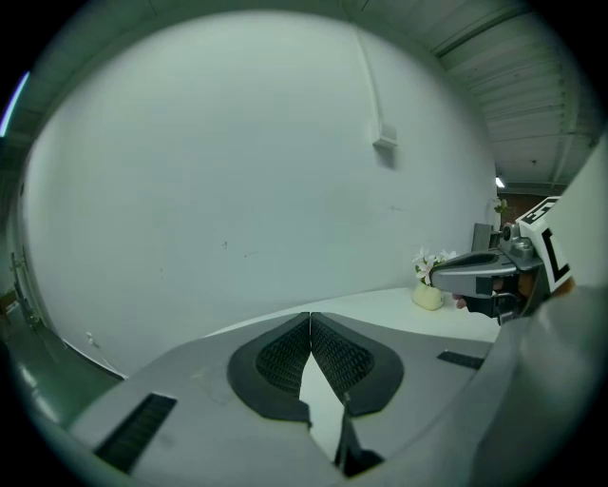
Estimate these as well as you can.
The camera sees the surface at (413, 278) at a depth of 55 centimetres.
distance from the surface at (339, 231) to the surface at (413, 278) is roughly 45 centimetres
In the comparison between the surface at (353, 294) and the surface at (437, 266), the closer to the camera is the surface at (437, 266).
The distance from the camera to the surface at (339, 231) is 44 centimetres.
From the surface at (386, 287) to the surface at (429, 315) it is 20 centimetres.
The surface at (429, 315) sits 33 centimetres from the camera.
